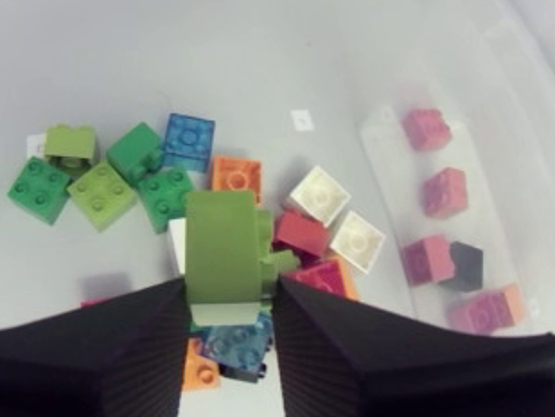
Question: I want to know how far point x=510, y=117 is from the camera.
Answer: 17.0 cm

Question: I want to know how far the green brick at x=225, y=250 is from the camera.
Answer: 10.1 cm

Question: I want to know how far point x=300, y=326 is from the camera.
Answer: 7.7 cm

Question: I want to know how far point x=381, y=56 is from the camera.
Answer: 36.9 cm

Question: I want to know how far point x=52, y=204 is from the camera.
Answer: 21.8 cm

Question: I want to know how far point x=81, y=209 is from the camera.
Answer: 22.7 cm

